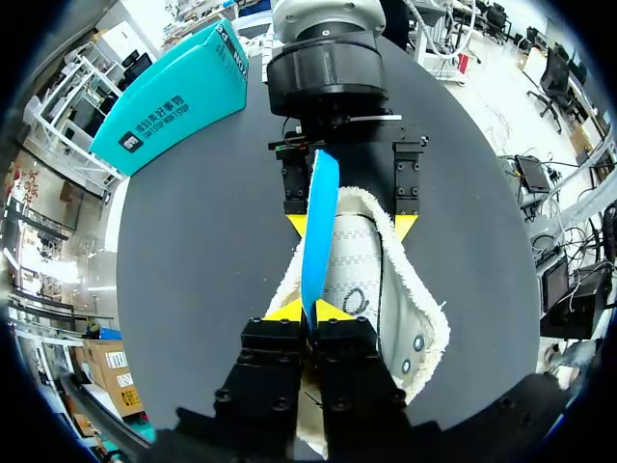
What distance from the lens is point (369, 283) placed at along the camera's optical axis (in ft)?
0.560

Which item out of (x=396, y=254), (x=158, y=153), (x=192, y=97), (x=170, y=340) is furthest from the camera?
(x=158, y=153)

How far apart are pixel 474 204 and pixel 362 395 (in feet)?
0.760

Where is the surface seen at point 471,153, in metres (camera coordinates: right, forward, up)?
(0.213, 0.194, 0.096)

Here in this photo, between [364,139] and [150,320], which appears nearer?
[364,139]

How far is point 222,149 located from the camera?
27.7 cm

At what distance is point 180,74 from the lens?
18.8 cm

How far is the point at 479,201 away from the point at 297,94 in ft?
0.746

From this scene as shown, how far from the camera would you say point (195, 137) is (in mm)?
307

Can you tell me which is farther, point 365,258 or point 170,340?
point 170,340

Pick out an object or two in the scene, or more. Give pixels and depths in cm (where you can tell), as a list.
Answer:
- white shoe (376, 290): 16.8 cm
- blue insole (318, 222)

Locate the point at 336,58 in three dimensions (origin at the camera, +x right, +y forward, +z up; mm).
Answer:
(14, 78, 87)

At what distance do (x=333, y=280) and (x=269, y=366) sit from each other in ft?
0.401

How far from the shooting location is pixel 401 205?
150 mm

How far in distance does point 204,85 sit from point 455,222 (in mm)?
385

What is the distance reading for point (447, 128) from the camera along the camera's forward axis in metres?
0.210

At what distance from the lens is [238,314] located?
0.660ft

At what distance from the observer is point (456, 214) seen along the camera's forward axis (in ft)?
0.594
